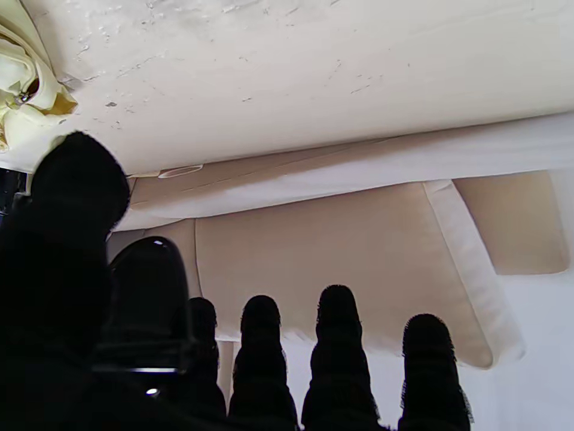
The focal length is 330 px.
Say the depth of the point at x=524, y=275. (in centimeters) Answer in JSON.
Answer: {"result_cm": 35.3}
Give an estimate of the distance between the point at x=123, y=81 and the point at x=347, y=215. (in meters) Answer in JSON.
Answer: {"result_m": 0.322}
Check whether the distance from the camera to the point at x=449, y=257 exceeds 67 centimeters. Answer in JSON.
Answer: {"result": false}
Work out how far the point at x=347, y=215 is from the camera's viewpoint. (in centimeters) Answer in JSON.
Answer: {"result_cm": 46.6}
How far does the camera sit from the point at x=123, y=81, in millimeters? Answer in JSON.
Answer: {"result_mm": 350}
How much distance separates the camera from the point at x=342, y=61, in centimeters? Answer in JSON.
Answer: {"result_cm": 30.2}
